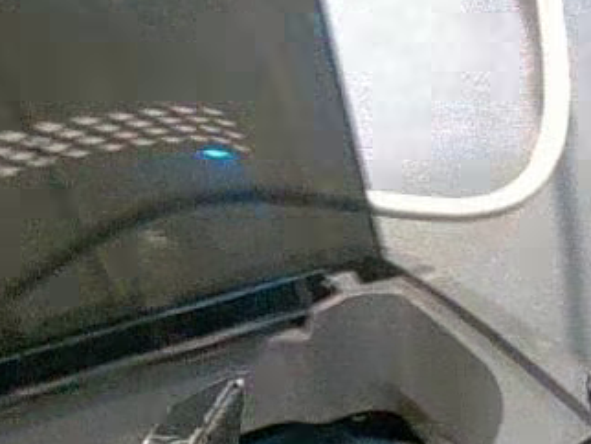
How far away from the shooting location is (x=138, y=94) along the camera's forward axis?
0.53 meters

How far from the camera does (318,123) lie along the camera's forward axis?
1.805ft

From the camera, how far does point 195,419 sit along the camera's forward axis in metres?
0.09

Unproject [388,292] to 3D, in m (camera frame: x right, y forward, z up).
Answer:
(0.064, 0.519, -0.050)

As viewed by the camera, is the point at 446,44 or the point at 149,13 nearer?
the point at 149,13

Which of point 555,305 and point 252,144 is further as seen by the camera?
point 555,305

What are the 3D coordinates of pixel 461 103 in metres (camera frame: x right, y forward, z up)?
(0.168, 0.771, 0.118)

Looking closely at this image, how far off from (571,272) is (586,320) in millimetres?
61

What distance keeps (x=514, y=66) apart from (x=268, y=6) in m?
0.35

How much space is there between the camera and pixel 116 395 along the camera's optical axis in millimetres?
520

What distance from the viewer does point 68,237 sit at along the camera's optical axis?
1.744 feet

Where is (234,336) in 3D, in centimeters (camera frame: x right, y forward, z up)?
(-4.4, 53.8, -8.3)

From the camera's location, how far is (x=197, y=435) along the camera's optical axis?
89 millimetres

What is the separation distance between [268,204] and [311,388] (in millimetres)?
137

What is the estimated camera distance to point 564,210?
822mm

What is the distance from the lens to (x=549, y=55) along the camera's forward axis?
692 millimetres

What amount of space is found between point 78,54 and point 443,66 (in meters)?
0.39

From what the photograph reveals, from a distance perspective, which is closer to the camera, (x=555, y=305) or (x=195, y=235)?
(x=195, y=235)

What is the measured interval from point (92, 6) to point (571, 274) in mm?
581

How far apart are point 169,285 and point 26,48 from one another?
0.604ft

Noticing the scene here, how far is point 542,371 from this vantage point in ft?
1.17
